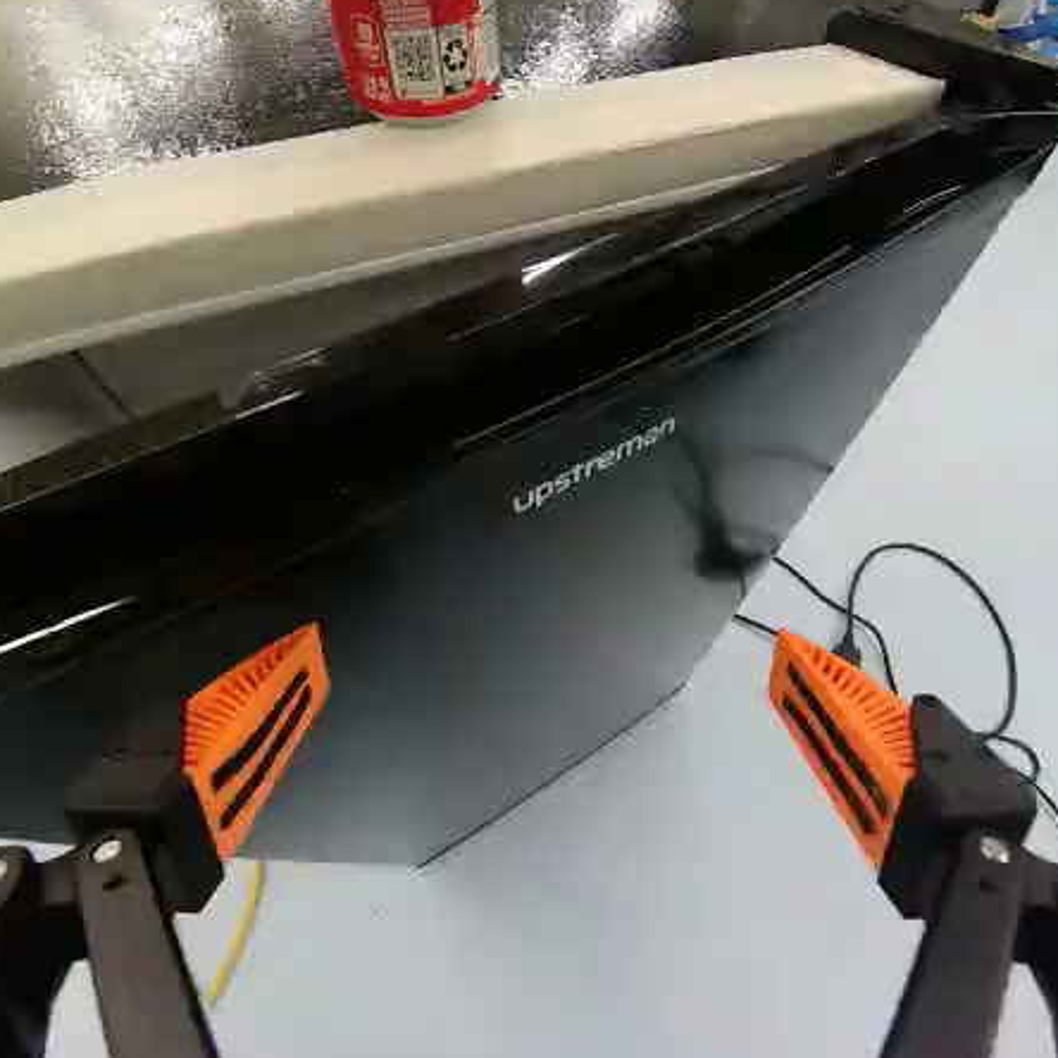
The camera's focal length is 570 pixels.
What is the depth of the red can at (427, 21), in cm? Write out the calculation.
Real size ≈ 5.5 cm
Opposite edges: (332, 27), (494, 17)
Size in pixels = √((494 - 332)² + (27 - 17)²) = 162 px
Distance = focal length × real size / size in pixels = 570 × 5.5 / 162 = 19.4 cm
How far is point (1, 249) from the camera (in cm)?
17.5
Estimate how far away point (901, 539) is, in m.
1.05
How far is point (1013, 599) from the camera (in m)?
0.99
